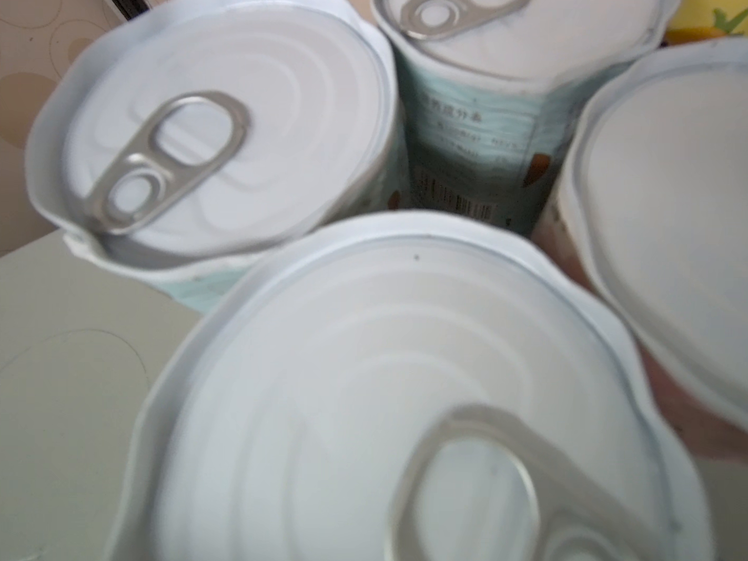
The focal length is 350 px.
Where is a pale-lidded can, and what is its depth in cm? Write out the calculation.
Pixel: (216, 134)
Edge pixels: (57, 225), (389, 47)
Size in the image = √((389 − 57)² + (225 − 47)²) = 377 px
Real size ≈ 7.0 cm
Distance = focal length × real size ÷ size in the image = 350 × 7.0 ÷ 377 = 6.5 cm
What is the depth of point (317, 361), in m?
0.05
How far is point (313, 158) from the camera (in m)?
0.07
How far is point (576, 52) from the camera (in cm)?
7.6
